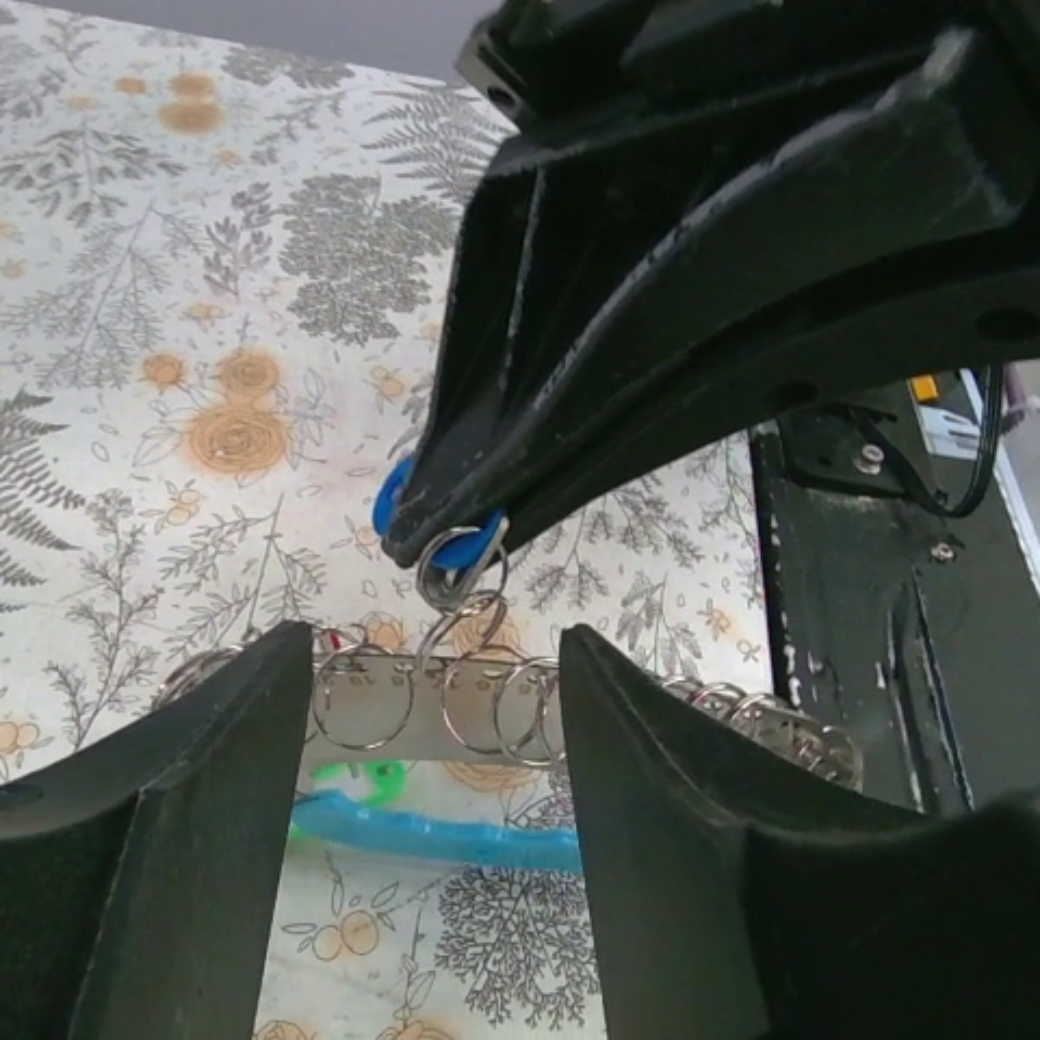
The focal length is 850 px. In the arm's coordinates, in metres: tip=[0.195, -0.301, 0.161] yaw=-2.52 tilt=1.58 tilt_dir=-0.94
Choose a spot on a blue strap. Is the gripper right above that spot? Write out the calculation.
Blue strap: at (328, 813)
Going straight down, the gripper lands at: (384, 895)
Error right in the image ≈ -0.019 m
Error up in the image ≈ 0.018 m
Image right, in the arm's axes = (cos(yaw), sin(yaw)) = (cos(-2.52), sin(-2.52)) = (-0.813, -0.582)
Image up, in the arm's axes = (-sin(yaw), cos(yaw)) = (0.582, -0.813)
Move = error right · image right + error up · image up = -0.019 · (-0.813, -0.582) + 0.018 · (0.582, -0.813) = (0.026, -0.004) m
Target = tip + move = (0.195, -0.301) + (0.026, -0.004) = (0.221, -0.305) m
Distance to move = √(0.026² + (-0.004)²) = 0.026 m
Lined up (within 0.02 m)? 0.026 ≥ 0.02, so no
